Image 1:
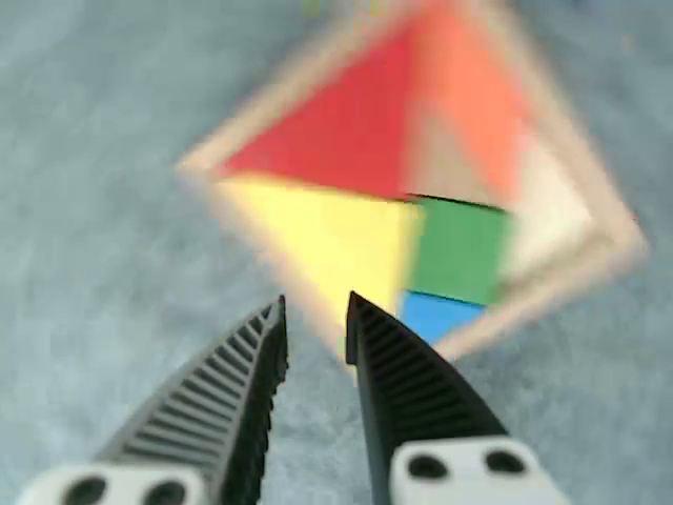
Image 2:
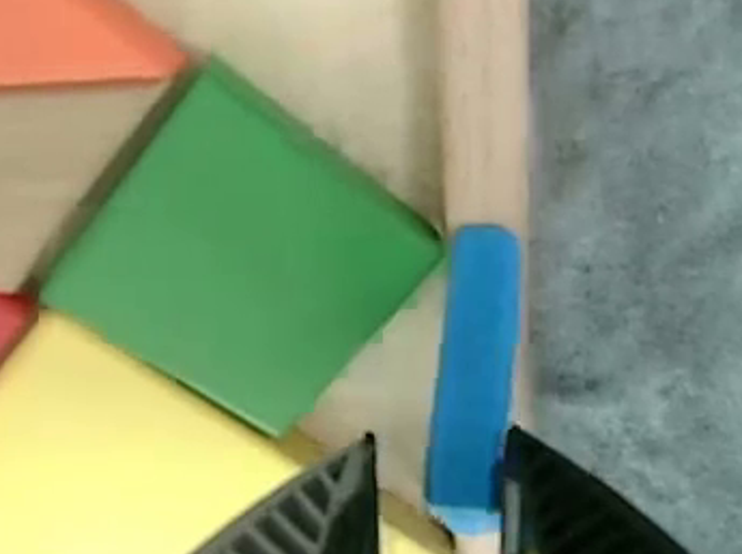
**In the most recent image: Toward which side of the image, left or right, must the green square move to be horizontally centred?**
right

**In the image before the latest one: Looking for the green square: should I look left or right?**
right

